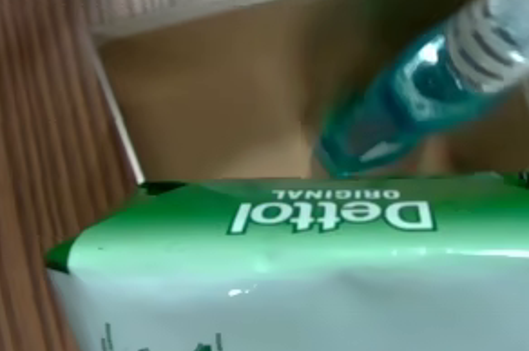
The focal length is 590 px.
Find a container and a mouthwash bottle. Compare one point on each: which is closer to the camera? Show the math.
Container: pixel (232, 89), depth ≈ 33.5 cm
Mouthwash bottle: pixel (412, 89), depth ≈ 22.2 cm
Comparison: 22.2 < 33.5
Closer to the camera: mouthwash bottle
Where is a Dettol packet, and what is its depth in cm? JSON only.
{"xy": [321, 306], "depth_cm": 5.7}
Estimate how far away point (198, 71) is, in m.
0.324
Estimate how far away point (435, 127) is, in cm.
23.4
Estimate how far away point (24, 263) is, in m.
0.299
